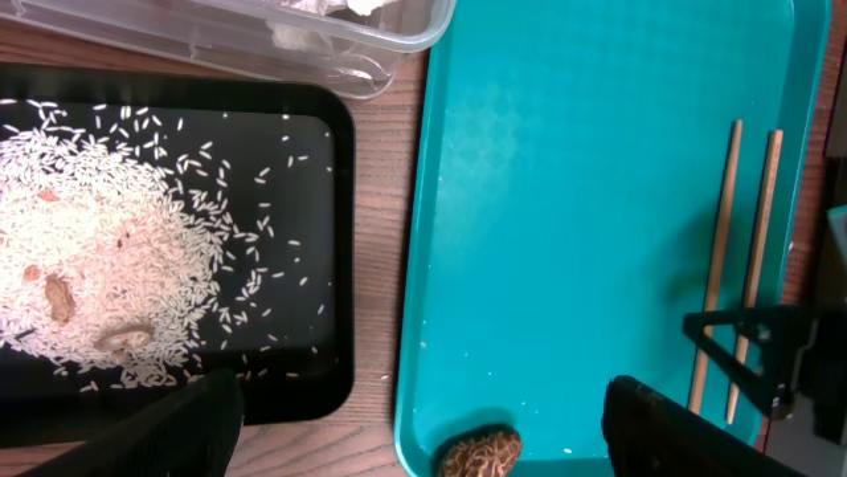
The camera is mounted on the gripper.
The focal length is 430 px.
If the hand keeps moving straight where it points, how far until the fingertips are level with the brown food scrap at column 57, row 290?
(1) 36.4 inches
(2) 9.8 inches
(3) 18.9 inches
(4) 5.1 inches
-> (4) 5.1 inches
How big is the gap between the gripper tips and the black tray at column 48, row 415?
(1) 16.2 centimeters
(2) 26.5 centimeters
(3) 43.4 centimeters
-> (2) 26.5 centimeters
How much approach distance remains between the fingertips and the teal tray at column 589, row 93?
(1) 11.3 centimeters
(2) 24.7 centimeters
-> (2) 24.7 centimeters
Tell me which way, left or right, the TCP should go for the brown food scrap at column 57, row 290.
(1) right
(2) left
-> (2) left
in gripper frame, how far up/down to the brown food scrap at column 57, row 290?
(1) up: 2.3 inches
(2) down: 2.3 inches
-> (2) down: 2.3 inches
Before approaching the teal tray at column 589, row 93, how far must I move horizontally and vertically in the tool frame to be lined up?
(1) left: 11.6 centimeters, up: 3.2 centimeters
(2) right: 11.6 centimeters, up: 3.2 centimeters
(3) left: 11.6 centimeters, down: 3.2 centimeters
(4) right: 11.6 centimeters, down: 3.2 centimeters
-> (2) right: 11.6 centimeters, up: 3.2 centimeters
